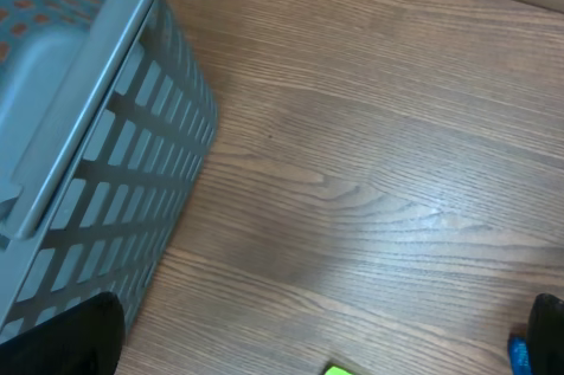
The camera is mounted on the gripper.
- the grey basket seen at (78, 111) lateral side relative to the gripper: left
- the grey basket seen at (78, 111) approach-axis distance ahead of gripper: 0.076 meters
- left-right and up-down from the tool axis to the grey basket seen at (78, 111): left 0.094 meters, up 0.030 meters
